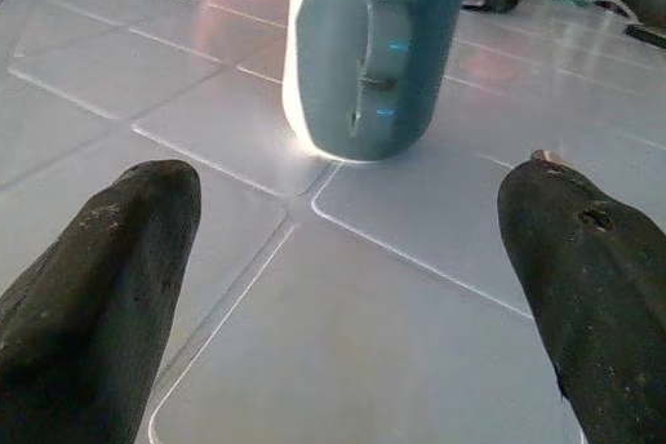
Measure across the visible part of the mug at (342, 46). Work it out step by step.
Real size ≈ 7.0 cm
Edge pixels: (288, 32), (443, 72)
Size in pixels = √((443 − 288)² + (72 − 32)²) = 160 px
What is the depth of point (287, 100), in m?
0.238
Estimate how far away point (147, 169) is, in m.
0.090
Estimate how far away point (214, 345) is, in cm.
15.5
